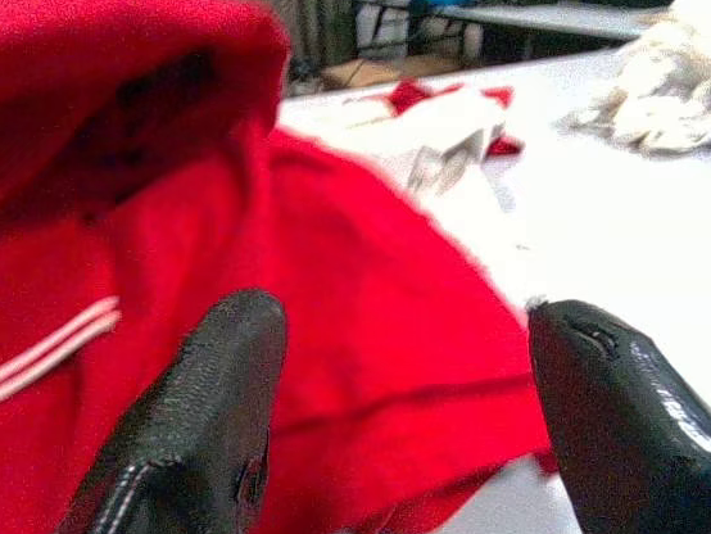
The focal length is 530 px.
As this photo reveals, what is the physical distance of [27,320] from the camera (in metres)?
0.17

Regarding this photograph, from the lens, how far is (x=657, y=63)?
566 mm

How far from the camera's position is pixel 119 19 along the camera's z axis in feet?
0.61

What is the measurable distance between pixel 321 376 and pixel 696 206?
1.177 feet

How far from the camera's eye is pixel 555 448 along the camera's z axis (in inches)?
3.53

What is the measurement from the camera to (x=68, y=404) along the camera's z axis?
15.7 centimetres

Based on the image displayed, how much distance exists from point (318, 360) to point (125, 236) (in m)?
0.09

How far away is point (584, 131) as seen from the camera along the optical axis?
552 mm

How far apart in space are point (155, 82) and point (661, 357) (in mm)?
243

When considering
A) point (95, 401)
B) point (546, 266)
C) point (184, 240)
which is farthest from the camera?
point (546, 266)

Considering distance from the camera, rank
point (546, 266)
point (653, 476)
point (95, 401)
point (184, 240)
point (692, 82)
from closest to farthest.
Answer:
point (653, 476), point (95, 401), point (184, 240), point (546, 266), point (692, 82)

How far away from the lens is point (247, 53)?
0.24m

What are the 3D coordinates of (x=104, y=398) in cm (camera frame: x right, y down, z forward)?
(-7.5, 3.9, 15.4)

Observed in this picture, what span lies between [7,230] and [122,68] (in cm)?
7.4

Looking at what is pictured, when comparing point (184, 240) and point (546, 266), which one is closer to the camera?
point (184, 240)

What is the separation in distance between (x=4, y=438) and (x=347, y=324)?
4.49 inches

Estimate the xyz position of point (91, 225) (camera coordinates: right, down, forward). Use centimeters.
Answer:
(-10.3, -1.6, 20.4)

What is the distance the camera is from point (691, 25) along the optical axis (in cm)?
54.9

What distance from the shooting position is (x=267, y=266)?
0.700 ft

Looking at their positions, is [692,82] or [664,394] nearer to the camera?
[664,394]

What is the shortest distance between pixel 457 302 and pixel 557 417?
0.13 metres

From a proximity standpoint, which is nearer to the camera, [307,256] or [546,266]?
[307,256]

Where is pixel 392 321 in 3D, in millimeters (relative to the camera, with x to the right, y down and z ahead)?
(14, 22, 204)
